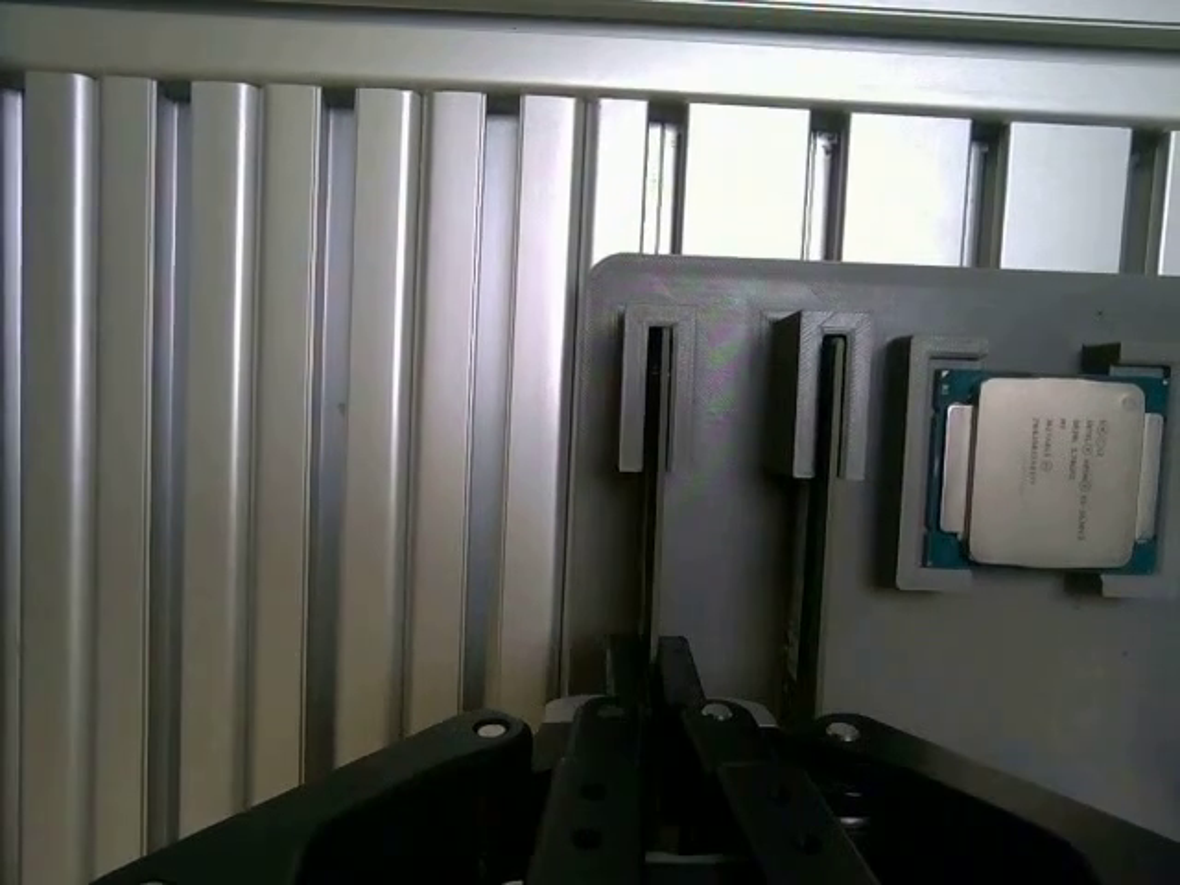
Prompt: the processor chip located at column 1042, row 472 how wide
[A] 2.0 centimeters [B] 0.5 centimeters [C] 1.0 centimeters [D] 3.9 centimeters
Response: [D] 3.9 centimeters

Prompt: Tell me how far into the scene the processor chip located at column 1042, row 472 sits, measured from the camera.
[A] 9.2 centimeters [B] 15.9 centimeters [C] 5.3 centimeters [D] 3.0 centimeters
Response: [B] 15.9 centimeters

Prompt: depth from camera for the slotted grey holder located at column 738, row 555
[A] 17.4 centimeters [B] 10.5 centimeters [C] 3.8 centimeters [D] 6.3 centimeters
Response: [A] 17.4 centimeters

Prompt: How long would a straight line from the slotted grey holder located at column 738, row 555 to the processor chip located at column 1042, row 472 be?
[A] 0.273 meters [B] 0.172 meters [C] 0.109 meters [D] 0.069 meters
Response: [D] 0.069 meters

